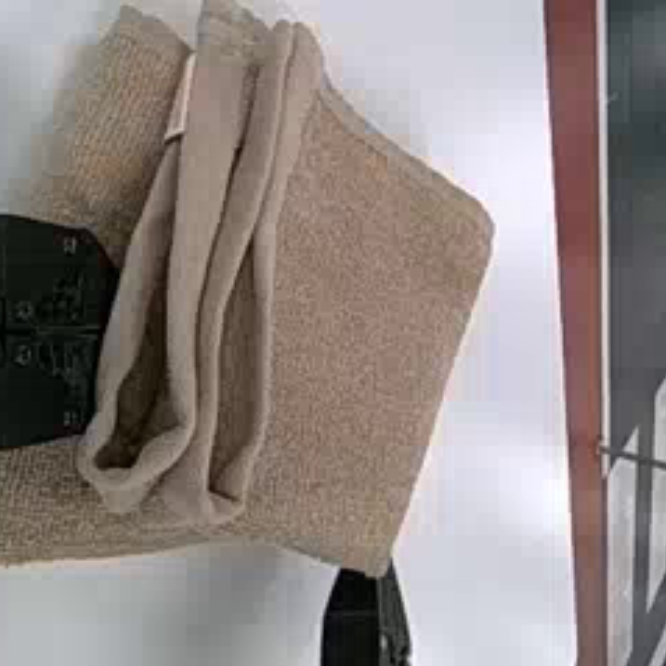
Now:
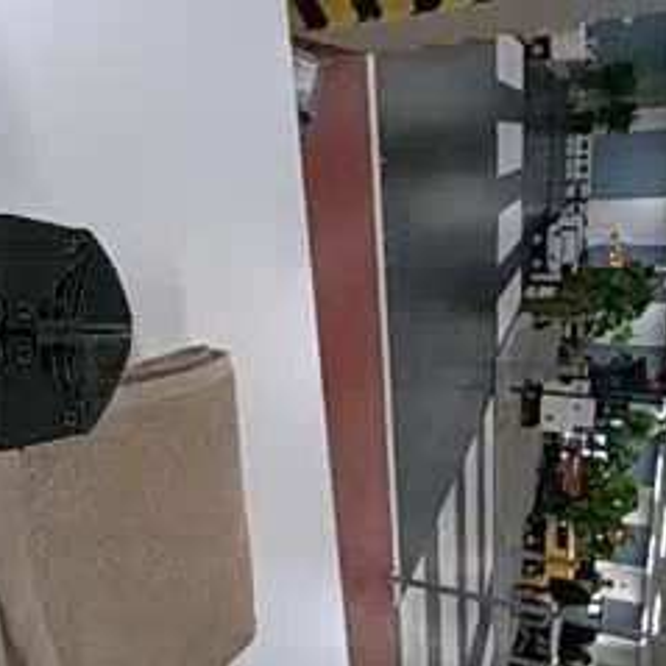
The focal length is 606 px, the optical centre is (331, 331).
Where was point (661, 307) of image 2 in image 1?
out of view
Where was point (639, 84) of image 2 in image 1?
out of view
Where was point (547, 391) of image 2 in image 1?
out of view
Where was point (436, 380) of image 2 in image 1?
[663, 242]
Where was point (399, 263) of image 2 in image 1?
[626, 102]
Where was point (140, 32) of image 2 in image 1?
out of view
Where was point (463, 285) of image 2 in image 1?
out of view
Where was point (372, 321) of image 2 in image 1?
[589, 172]
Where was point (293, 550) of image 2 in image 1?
[517, 362]
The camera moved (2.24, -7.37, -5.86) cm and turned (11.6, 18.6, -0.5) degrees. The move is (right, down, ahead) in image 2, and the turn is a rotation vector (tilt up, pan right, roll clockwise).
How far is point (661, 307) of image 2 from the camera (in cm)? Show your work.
Match in image 1: out of view, so can't triangulate
Depth ≈ 1189.4 cm
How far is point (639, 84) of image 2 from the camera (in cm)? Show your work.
Match in image 1: out of view, so can't triangulate
Depth ≈ 1242.8 cm
